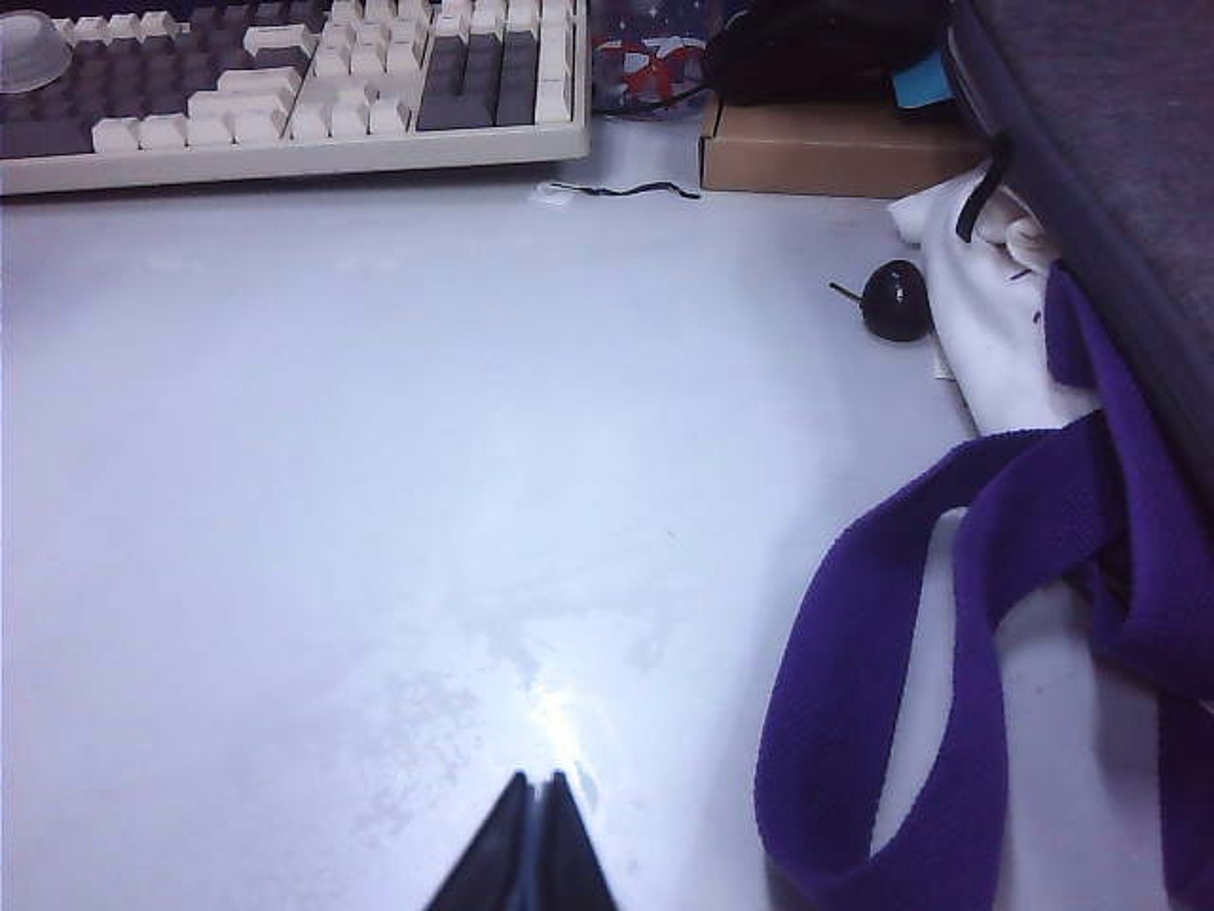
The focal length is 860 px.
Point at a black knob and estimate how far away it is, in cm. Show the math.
Position in the image: (896, 297)
Opposite edges: (873, 271), (900, 342)
Size in pixels = sqrt((900 - 873)^2 + (342 - 271)^2) = 76 px
Physical size: about 3.0 cm
Distance from the camera = focal length * physical size / size in pixels = 860 * 3.0 / 76 = 33.9 cm
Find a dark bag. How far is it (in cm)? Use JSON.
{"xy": [1120, 211], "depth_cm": 23.4}
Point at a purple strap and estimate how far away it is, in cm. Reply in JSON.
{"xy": [977, 655], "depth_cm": 20.2}
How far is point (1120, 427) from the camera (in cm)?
21.3
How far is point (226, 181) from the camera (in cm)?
46.0
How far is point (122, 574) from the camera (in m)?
0.275
